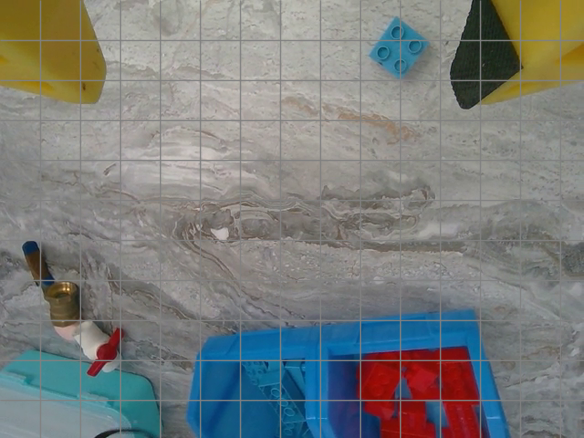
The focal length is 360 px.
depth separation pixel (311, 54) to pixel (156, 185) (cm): 10
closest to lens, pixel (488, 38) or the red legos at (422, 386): pixel (488, 38)
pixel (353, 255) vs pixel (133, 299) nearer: pixel (353, 255)
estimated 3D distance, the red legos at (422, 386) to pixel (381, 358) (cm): 5
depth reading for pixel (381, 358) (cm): 38
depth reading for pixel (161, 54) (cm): 34
